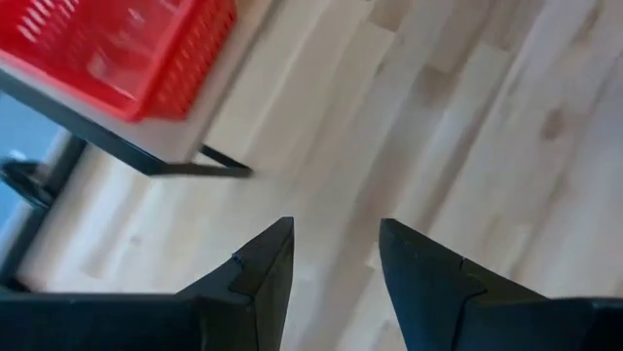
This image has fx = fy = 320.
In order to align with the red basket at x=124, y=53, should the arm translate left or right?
Left

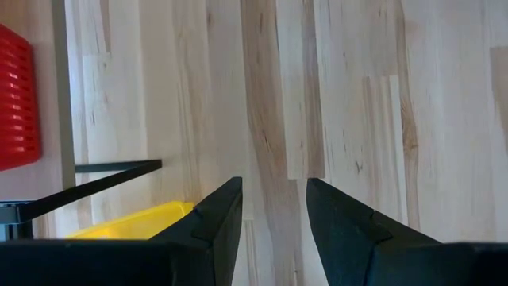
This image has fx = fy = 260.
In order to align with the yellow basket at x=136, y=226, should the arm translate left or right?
Left

